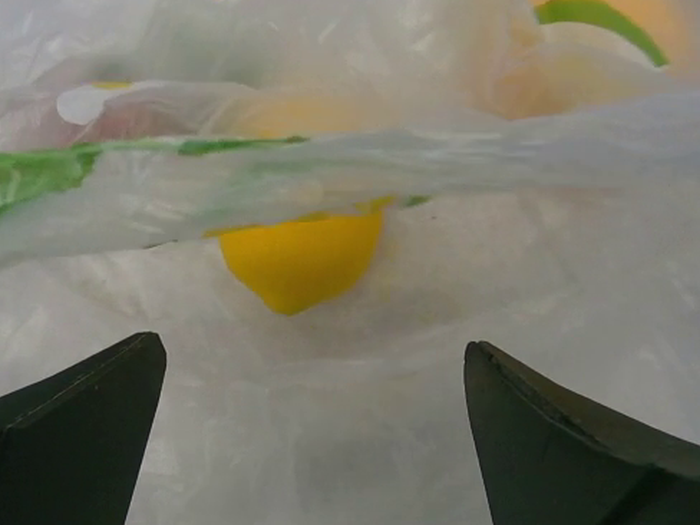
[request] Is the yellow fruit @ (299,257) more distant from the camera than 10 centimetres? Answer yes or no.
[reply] Yes
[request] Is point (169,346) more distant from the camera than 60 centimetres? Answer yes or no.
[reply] No
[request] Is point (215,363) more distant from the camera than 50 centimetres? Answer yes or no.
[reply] No
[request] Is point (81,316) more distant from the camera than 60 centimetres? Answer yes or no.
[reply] No
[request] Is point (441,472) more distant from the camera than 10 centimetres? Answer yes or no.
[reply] Yes
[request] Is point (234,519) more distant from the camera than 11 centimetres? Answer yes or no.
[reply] Yes
